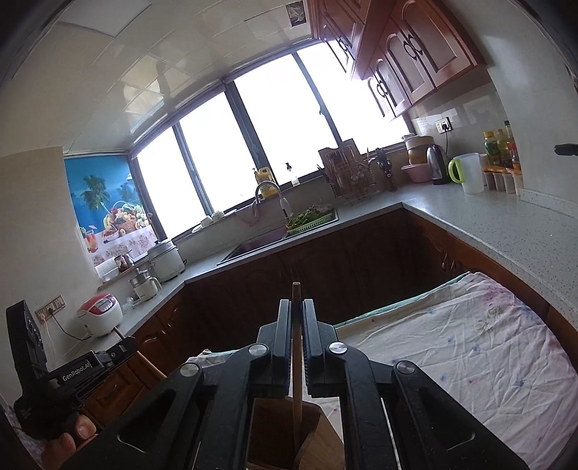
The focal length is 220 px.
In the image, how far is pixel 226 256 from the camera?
1483 mm

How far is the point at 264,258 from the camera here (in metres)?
1.229

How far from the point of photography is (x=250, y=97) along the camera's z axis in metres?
1.621

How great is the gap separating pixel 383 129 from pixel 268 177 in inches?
40.81

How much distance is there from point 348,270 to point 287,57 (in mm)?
1871

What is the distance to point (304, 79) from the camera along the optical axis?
1504 millimetres

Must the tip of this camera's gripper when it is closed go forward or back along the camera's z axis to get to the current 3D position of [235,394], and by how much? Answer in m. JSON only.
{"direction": "back", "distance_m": 0.074}

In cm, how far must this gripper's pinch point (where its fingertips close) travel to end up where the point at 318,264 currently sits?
107.8

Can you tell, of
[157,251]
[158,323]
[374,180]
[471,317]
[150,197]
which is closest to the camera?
[471,317]

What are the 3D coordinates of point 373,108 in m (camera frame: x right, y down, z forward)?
(0.651, -1.135, 1.474)

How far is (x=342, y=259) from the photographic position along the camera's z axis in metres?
1.170

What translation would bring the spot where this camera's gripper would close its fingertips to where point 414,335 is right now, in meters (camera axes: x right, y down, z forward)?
(0.218, 0.123, 0.209)

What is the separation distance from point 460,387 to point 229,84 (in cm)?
231.8

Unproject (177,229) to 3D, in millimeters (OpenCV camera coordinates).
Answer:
(-1219, -190, 2103)

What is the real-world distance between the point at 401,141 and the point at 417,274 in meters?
1.076

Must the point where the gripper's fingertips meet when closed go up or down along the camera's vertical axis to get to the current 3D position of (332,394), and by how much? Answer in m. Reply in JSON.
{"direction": "down", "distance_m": 0.017}

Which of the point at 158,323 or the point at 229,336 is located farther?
the point at 229,336

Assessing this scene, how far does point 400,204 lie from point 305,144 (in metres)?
1.020

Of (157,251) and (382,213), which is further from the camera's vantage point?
(157,251)

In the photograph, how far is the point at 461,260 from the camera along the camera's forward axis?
53.6 centimetres

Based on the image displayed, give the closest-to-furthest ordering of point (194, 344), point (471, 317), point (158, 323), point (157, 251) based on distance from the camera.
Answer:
point (471, 317), point (158, 323), point (194, 344), point (157, 251)

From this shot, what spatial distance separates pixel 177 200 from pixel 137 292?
3.634 feet

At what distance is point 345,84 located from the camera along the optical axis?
1.470 m

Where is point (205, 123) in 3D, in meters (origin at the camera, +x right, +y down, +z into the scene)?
(-0.834, -1.170, 1.740)

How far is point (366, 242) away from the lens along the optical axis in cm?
111.7

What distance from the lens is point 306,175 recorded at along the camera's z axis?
174.1 centimetres

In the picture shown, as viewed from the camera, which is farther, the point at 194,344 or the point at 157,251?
the point at 157,251
